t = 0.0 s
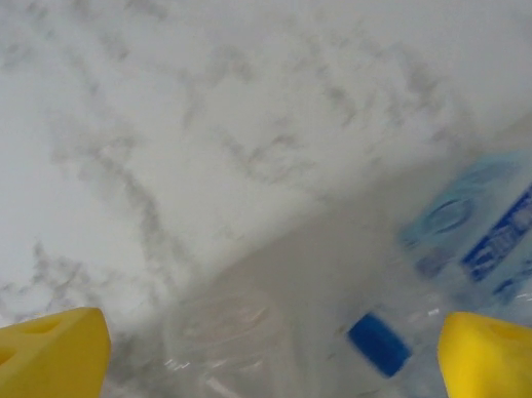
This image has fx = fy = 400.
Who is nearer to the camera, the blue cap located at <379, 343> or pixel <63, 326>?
Pixel <63, 326> is in front.
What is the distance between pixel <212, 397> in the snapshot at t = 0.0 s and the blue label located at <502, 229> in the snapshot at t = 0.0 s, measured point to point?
18.1 cm
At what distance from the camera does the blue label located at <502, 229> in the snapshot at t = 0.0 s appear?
It's 20.2 cm away.
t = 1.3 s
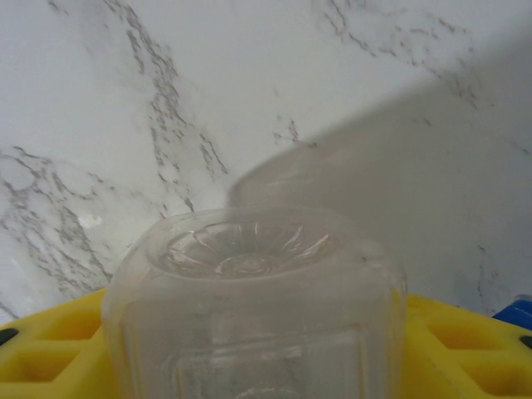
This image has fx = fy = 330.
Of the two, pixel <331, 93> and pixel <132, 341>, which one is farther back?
Pixel <331, 93>, by depth.
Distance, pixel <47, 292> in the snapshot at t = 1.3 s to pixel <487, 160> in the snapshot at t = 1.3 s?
About 16.0 cm, straight-line.
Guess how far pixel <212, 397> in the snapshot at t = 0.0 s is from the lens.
Roughly 22.4 cm.
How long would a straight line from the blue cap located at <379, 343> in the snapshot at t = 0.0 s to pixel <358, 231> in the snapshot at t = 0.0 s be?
They're about 6.7 cm apart.
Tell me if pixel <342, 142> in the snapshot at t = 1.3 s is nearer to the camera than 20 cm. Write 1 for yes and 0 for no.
1
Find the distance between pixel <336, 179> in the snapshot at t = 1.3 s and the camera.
11.1 cm from the camera.
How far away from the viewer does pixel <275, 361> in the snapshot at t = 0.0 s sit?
Around 23.3 cm.
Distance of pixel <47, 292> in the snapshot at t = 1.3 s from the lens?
I'd estimate 10.9 cm.
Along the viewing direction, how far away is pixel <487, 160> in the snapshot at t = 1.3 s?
11.4 cm or so.
